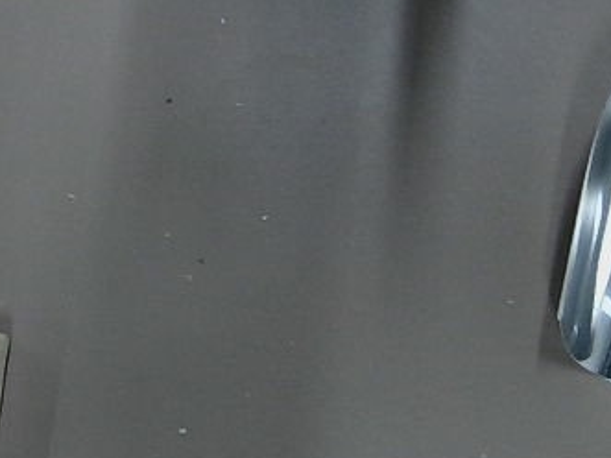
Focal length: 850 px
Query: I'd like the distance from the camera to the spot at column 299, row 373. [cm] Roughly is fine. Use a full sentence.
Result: From the viewpoint of this photo, the spot at column 299, row 373 is 36 cm away.
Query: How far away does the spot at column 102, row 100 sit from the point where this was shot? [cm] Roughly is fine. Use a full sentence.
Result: The spot at column 102, row 100 sits 38 cm from the camera.
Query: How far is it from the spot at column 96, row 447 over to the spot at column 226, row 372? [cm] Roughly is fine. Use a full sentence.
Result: As the crow flies, the spot at column 96, row 447 to the spot at column 226, row 372 is 6 cm.
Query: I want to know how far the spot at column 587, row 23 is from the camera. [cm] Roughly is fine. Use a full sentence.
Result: The distance between the lens and the spot at column 587, row 23 is 38 cm.
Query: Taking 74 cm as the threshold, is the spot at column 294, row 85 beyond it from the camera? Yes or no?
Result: No
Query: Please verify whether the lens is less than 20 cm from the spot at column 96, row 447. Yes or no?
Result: No
